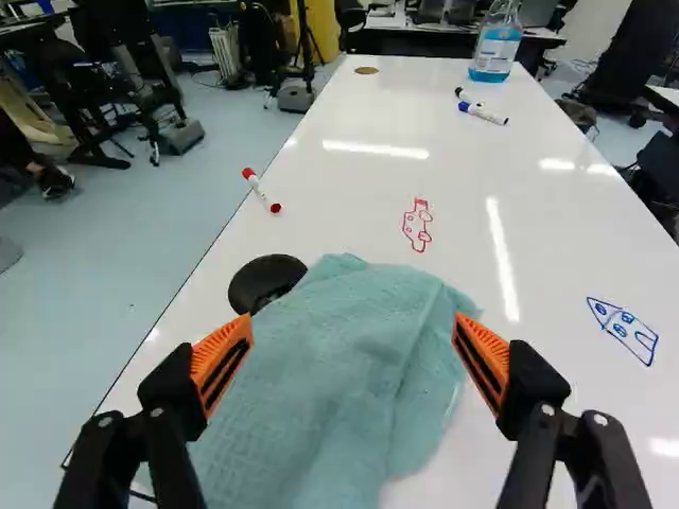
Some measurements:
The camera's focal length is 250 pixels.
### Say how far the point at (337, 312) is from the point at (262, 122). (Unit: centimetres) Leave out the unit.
271.4

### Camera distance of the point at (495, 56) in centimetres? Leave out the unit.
66.9

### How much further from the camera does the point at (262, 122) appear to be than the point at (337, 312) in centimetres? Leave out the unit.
217.8

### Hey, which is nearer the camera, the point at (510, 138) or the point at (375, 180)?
point at (375, 180)

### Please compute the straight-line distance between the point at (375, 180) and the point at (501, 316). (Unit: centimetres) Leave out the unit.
26.6

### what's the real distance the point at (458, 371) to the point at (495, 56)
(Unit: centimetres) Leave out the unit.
85.2

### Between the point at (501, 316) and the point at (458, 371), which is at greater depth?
point at (501, 316)

